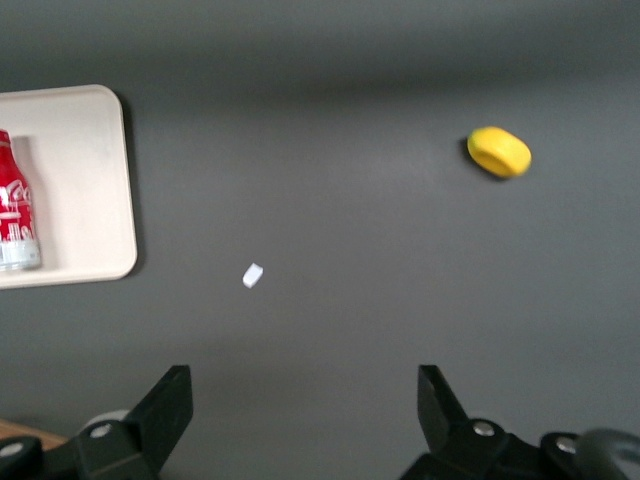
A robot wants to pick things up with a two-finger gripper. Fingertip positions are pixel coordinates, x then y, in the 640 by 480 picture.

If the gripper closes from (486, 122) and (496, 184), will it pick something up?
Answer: Yes

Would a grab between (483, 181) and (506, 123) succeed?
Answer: Yes

